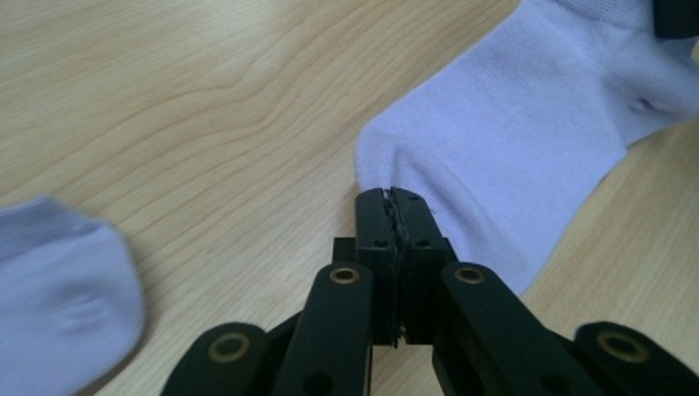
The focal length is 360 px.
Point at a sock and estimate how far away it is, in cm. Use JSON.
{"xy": [503, 139], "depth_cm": 16.2}
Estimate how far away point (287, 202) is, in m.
0.148
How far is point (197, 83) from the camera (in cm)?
16.8
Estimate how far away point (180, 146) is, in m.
0.153
